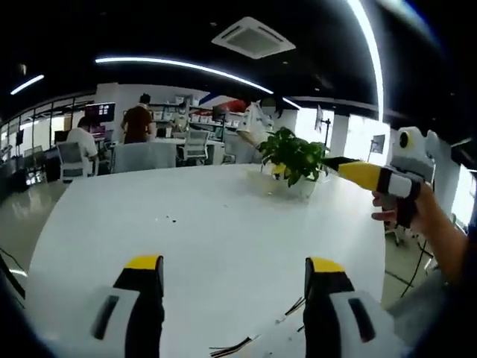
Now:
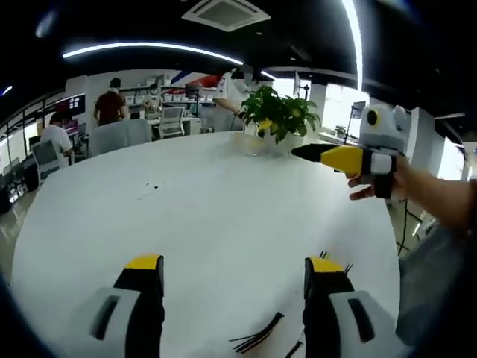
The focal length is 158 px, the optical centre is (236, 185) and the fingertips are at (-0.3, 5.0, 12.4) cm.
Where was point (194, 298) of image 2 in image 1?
[193, 312]
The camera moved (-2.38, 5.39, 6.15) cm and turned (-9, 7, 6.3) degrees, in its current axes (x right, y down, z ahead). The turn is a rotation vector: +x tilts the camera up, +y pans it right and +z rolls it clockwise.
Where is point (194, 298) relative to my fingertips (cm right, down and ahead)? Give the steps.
Match in image 1: (193, 312)
Lens distortion: too large to triangulate
Estimated depth ≈ 14.8 cm
Right of the camera ≈ -5.0 cm
Down from the camera ≈ 13.5 cm
Offset = (right, down, depth) − fingertips = (-5.0, 13.5, 14.8) − (-0.3, 5.0, 12.4) = (-4.7, 8.5, 2.4) cm
Between the fingers? no
